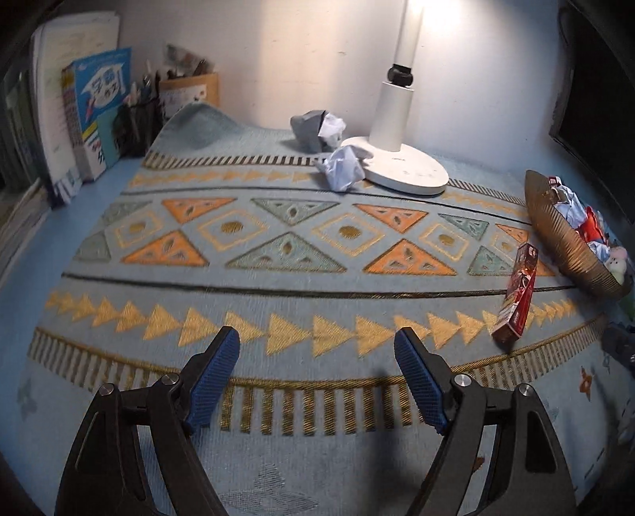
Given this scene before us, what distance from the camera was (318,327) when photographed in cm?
14.4

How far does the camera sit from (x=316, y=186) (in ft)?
0.834

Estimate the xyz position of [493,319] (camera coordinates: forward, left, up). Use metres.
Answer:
(0.157, -0.147, -0.045)

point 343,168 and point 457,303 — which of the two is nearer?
point 457,303

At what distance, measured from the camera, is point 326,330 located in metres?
0.144

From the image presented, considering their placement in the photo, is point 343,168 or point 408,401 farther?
point 343,168

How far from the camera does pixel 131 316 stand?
13.1 cm

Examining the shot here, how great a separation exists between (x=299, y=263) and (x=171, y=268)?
0.098 metres

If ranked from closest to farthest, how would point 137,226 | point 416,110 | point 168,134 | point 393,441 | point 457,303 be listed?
point 393,441 → point 457,303 → point 137,226 → point 168,134 → point 416,110

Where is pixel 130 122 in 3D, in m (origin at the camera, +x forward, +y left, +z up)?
(0.259, 0.298, 0.231)

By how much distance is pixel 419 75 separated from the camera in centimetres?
28.9

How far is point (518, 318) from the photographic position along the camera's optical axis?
136 mm

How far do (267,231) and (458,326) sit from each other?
0.167m

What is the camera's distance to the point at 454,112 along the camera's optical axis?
331mm

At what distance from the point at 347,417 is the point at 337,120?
0.340 metres

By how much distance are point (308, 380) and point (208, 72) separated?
391 millimetres

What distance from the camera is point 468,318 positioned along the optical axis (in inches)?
6.15

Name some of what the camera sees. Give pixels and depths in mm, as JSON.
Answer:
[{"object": "pen holder", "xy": [191, 91], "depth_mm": 241}, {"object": "patterned mat", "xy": [254, 286], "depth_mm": 160}]
